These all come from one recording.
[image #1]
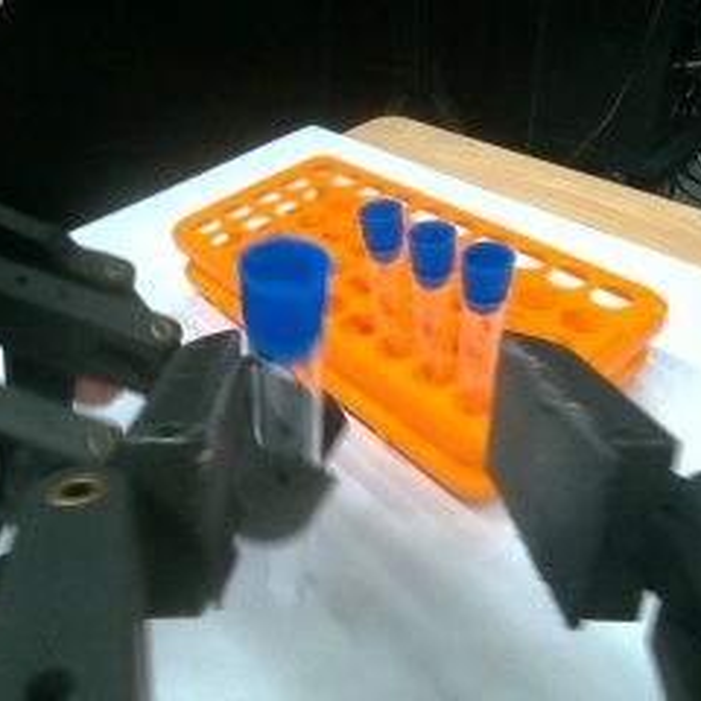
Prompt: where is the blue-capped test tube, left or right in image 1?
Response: Right

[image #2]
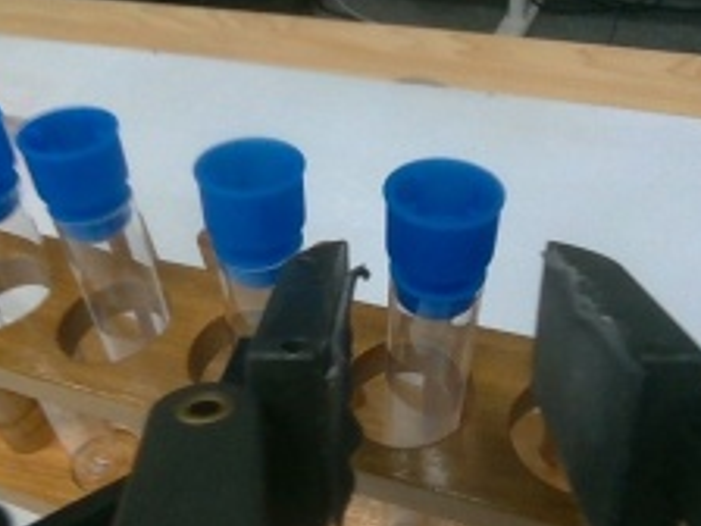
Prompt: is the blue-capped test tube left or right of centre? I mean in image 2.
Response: Left

